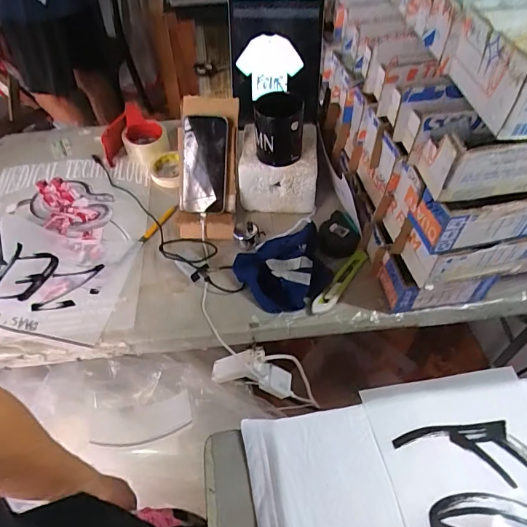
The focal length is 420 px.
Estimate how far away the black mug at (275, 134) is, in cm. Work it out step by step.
Edge pixels: (278, 91), (278, 167)
Actual size across the view: about 12.9 cm
Apparent size = 167 - 91 = 76 px
Depth = focal length * actual size / apparent size = 420 * 12.9 / 76 = 71.3 cm
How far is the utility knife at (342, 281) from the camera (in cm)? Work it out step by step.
Edge pixels: (365, 251), (313, 314)
Actual size across the view: about 13.6 cm
Apparent size = sqrt((365 - 313)^2 + (314 - 251)^2) = 82 px
Depth = focal length * actual size / apparent size = 420 * 13.6 / 82 = 69.7 cm
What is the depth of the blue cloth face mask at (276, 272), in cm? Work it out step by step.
Edge pixels: (233, 273), (317, 230)
Actual size across the view: about 15.6 cm
Apparent size = sqrt((317 - 233)^2 + (273 - 230)^2) = 94 px
Depth = focal length * actual size / apparent size = 420 * 15.6 / 94 = 69.7 cm
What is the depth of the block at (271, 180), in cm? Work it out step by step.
Edge pixels: (306, 123), (306, 214)
Actual size across the view: about 17.4 cm
Apparent size = 214 - 123 = 91 px
Depth = focal length * actual size / apparent size = 420 * 17.4 / 91 = 80.3 cm
